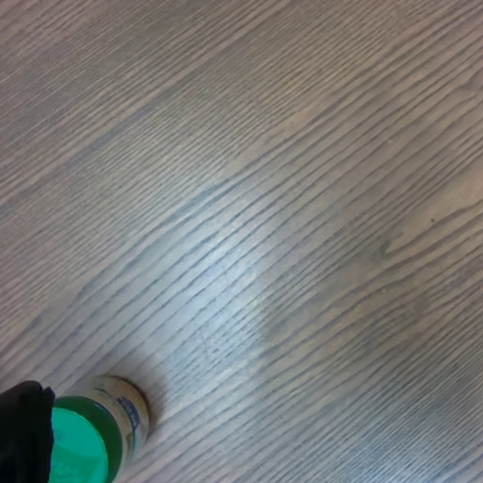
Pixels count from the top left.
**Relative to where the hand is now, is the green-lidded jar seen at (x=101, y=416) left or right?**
left

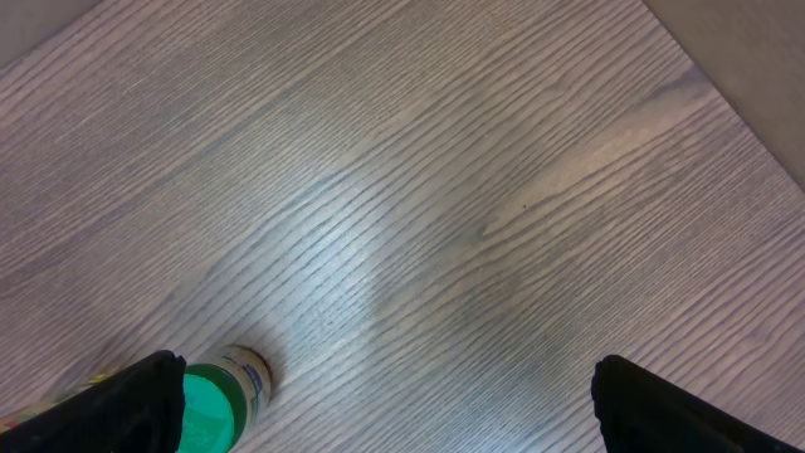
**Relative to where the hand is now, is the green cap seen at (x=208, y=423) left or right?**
left

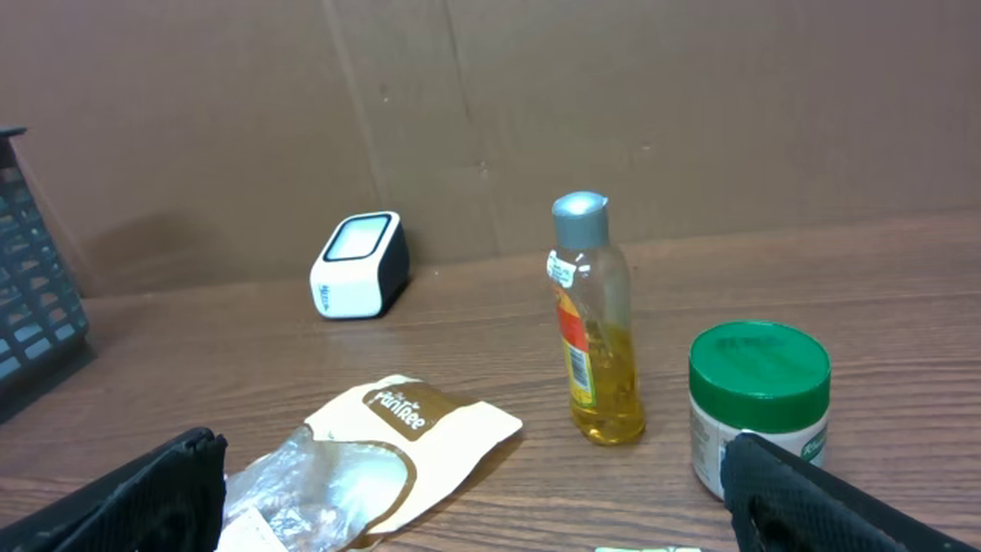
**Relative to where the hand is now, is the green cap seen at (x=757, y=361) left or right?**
right

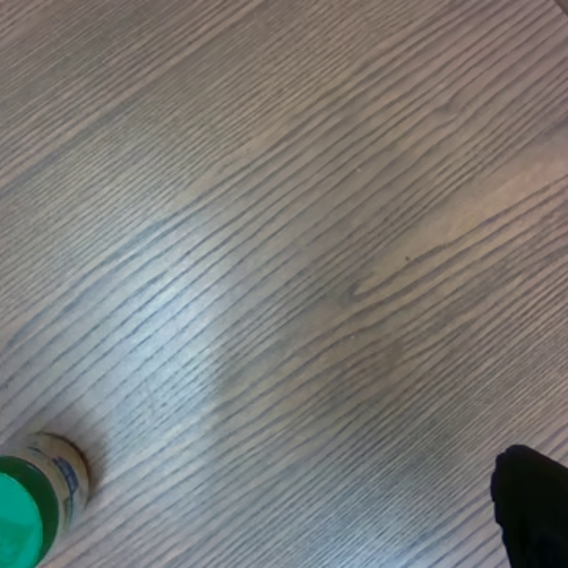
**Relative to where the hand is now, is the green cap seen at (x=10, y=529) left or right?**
left

